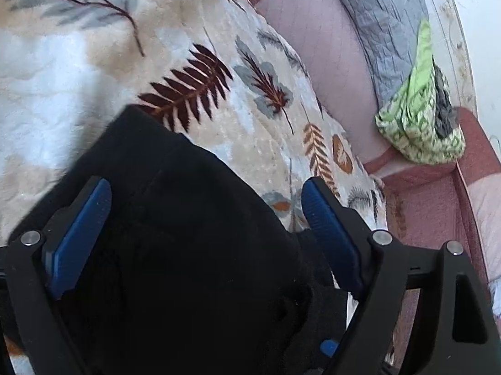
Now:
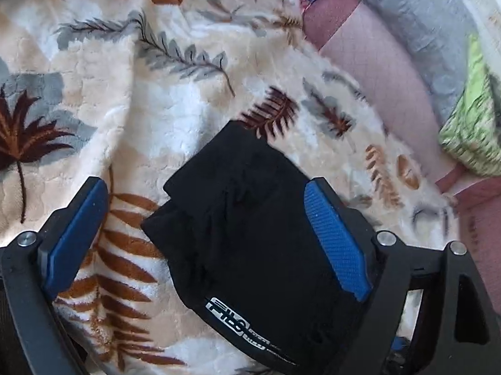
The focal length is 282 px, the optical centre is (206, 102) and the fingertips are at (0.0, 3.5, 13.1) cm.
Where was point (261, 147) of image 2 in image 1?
[180, 144]
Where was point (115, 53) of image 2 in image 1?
out of view
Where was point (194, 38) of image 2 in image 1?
out of view
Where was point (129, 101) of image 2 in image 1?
out of view
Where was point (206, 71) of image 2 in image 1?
[102, 15]
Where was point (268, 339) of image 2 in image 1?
out of view
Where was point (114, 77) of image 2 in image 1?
out of view
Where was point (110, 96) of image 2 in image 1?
out of view
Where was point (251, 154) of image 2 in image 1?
[170, 159]
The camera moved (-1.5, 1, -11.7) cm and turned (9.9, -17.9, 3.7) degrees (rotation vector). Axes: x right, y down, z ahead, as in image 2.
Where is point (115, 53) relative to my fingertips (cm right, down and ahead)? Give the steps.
In image 1: out of view, so can't triangulate
Depth ≈ 25.8 cm
Right of the camera ≈ -8.7 cm
Down from the camera ≈ -4.7 cm
From the fingertips = (right, down, depth) - fingertips = (-8.7, -4.7, 25.8) - (0.0, 3.5, 13.1) = (-8.7, -8.2, 12.7) cm
Between the fingers? no
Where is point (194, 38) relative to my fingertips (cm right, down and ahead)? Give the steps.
In image 1: out of view, so can't triangulate
Depth ≈ 34.7 cm
Right of the camera ≈ -1.5 cm
Down from the camera ≈ -8.1 cm
From the fingertips = (right, down, depth) - fingertips = (-1.5, -8.1, 34.7) - (0.0, 3.5, 13.1) = (-1.5, -11.6, 21.6) cm
Between the fingers? no
